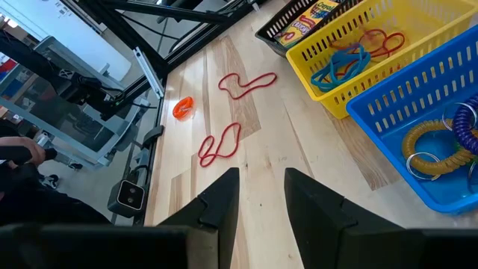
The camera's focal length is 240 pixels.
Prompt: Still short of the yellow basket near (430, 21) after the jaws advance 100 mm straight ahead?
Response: yes

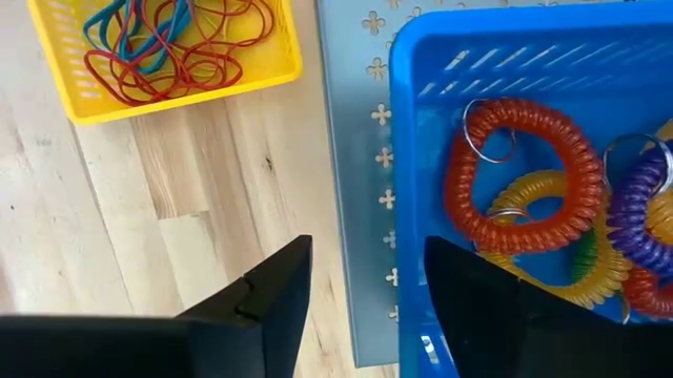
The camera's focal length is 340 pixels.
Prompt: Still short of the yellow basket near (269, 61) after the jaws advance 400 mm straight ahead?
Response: no

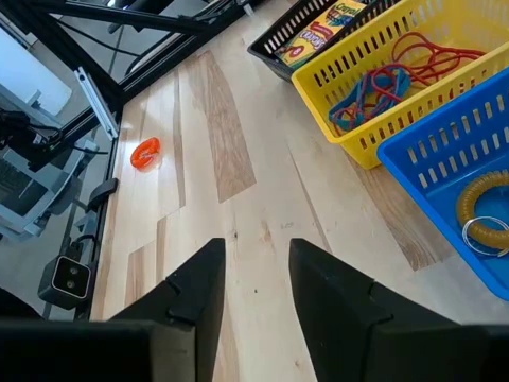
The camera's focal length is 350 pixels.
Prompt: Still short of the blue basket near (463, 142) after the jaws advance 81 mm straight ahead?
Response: yes

